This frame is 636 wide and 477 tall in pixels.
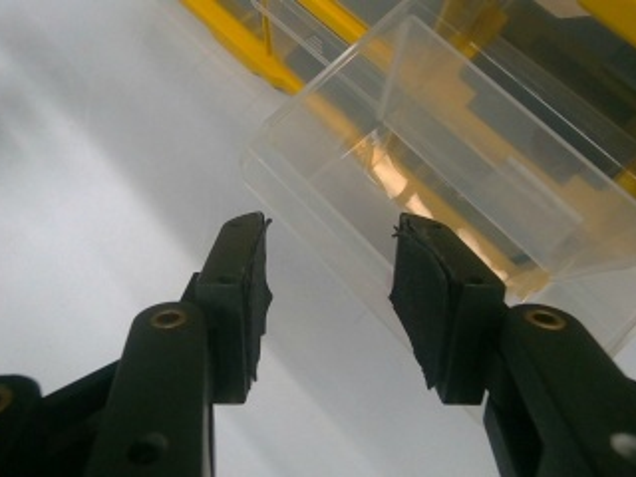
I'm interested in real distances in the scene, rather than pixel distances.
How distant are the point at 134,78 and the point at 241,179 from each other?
13.1 centimetres

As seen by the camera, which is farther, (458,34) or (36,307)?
(36,307)

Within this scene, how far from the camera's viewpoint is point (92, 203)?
0.327m

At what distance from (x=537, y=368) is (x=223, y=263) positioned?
5.6cm

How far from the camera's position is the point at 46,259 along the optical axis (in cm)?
31.6

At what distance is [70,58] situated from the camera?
358 millimetres

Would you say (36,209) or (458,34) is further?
(36,209)

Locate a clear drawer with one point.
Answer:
[474,187]

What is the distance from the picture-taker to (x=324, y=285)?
31.8 centimetres

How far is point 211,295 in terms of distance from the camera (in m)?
0.077

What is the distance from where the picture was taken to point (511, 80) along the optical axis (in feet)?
0.739

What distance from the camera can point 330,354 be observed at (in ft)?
1.004

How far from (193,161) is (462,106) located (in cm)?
23.1

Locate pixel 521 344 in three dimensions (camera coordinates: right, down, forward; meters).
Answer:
(0.031, 0.016, 0.067)

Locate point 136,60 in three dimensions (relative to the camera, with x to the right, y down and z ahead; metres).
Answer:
(-0.155, -0.152, 0.359)

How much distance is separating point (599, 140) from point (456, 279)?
18.5 cm

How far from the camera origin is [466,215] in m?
0.294

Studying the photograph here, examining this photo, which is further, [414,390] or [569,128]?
[414,390]
